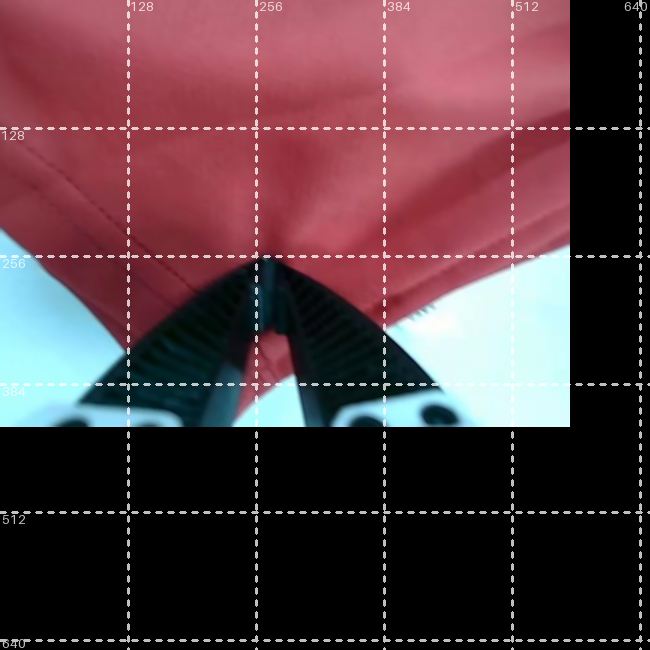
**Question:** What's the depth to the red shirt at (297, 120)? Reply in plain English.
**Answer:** The camera is 12.1 cm from the red shirt at (297, 120).

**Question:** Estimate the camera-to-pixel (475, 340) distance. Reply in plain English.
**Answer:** Looks like 13.7 cm.

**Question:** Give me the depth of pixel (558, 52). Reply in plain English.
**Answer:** Approximately 12.9 cm.

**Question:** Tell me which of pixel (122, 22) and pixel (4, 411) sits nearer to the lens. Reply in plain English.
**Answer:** Pixel (122, 22), by the look of it.

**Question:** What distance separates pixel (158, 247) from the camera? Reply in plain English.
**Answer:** 12.6 cm, roughly.

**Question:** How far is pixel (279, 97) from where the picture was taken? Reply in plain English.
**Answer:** 11.8 cm from the camera.

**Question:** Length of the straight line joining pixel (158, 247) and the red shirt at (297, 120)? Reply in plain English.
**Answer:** Roughly 5.2 cm in a straight line.

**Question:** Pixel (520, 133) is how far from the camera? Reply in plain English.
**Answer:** It's 13.6 cm away.

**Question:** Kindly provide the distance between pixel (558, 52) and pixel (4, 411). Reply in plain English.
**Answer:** Just about 19.9 cm.

